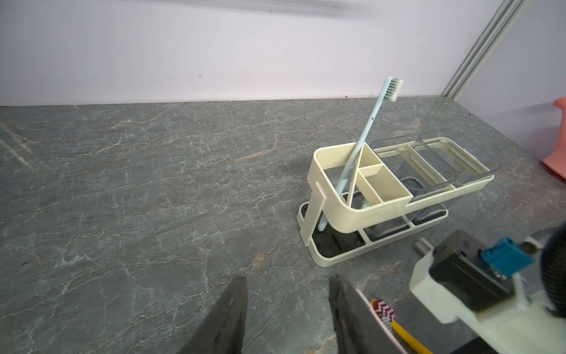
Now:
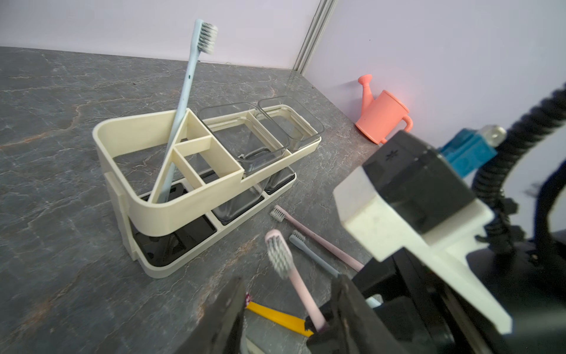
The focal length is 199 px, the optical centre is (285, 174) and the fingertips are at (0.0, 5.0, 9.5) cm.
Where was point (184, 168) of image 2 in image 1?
[365, 187]
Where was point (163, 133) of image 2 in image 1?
[342, 158]
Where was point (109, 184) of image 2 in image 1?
[317, 189]
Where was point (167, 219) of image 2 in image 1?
[352, 222]
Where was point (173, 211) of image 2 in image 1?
[359, 217]
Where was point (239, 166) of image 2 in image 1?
[408, 192]
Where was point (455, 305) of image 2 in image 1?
out of view
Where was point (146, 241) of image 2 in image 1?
[315, 235]
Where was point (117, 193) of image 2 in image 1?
[324, 196]
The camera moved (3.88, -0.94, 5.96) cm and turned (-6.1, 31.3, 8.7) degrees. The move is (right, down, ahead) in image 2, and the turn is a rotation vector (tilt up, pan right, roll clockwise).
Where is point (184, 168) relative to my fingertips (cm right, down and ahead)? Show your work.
Match in image 1: (365, 187)
Lens distortion: small
Without the rotation = (365, 187) rotated by (6.1, -31.3, -8.7) degrees = (252, 162)
Shift in x = 252 - 184 = 68 px
Pixels from centre = 252 - 285 = -33 px
Depth = (focal length × move right - pixels from centre × move ahead) / shift = (199 × 3.88 - (-33) × 5.96) / 68 = (772.12 - (-196.68)) / 68 = 968.8 / 68 = 14.2 cm
Right of the camera = (x - centre x) × depth / focal length = (184 - 285) × 14.2 / 199 = -7.2 cm
Down from the camera = (y - centre y) × depth / focal length = (168 - 174) × 14.2 / 199 = -0.4 cm
Offset = (right, down, depth) - fingertips = (-7.2, -0.4, 14.2) - (0.0, 5.0, 9.5) = (-7.2, -5.4, 4.7) cm
If I closed now, would that point be between the fingertips? no
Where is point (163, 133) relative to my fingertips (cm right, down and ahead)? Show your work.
Match in image 1: (342, 158)
Lens distortion: small
Without the rotation = (342, 158) rotated by (6.1, -31.3, -8.7) degrees = (226, 136)
Shift in x = 226 - 163 = 63 px
Pixels from centre = 226 - 285 = -59 px
Depth = (focal length × move right - pixels from centre × move ahead) / shift = (199 × 3.88 - (-59) × 5.96) / 63 = (772.12 - (-351.64)) / 63 = 1123.76 / 63 = 17.8 cm
Right of the camera ≈ -10.9 cm
Down from the camera ≈ -3.5 cm
Offset = (right, down, depth) - fingertips = (-10.9, -3.5, 17.8) - (0.0, 5.0, 9.5) = (-10.9, -8.5, 8.3) cm
If I closed now, would that point be between the fingertips? no
